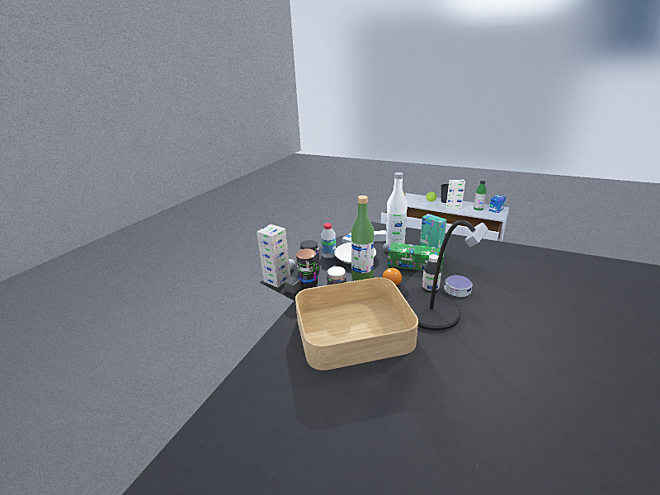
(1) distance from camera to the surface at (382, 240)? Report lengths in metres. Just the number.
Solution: 1.55
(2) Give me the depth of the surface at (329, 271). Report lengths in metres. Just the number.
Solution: 1.16
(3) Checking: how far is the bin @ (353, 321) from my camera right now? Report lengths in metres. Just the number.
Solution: 1.11
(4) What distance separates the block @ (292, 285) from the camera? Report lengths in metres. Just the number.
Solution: 1.23
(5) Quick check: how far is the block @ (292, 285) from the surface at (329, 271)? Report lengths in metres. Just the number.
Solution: 0.15
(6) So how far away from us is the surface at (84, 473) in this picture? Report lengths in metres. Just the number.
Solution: 1.62
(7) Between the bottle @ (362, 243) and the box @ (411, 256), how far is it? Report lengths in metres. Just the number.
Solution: 0.22
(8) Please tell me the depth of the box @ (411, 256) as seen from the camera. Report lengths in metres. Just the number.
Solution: 1.33
